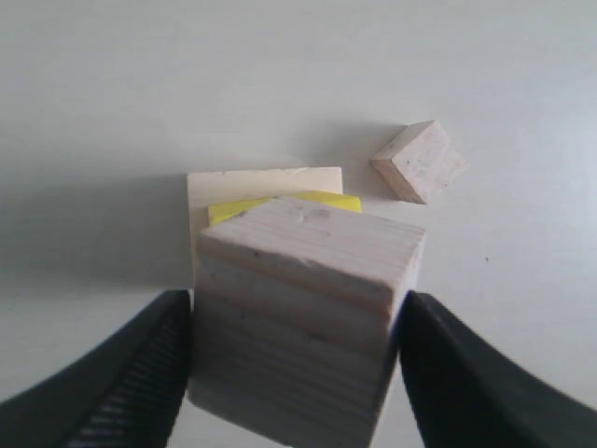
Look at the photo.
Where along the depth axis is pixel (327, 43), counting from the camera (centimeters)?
31.4 cm

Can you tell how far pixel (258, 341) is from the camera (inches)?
4.1 in

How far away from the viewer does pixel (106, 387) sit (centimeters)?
7.3 cm

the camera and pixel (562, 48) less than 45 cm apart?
Yes

